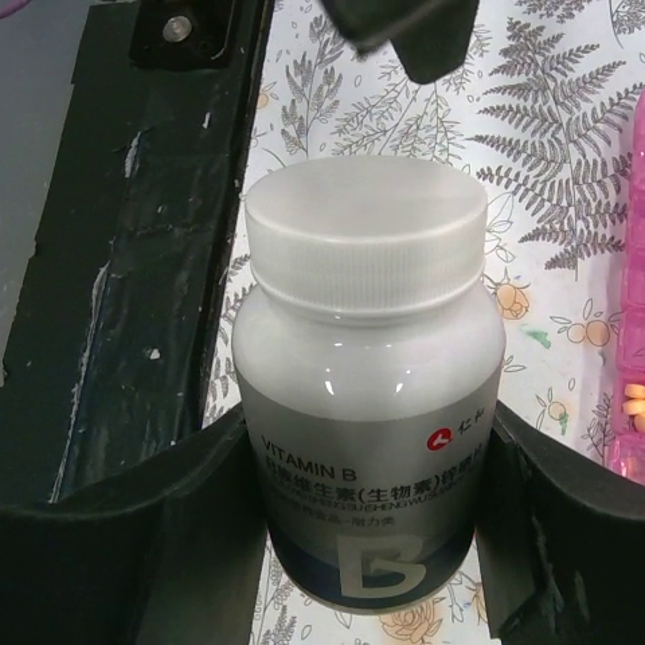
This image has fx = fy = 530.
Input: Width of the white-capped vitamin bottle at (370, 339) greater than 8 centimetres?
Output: no
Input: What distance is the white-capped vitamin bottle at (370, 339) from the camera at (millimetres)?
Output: 80 millimetres
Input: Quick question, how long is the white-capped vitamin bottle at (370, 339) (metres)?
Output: 0.090 metres
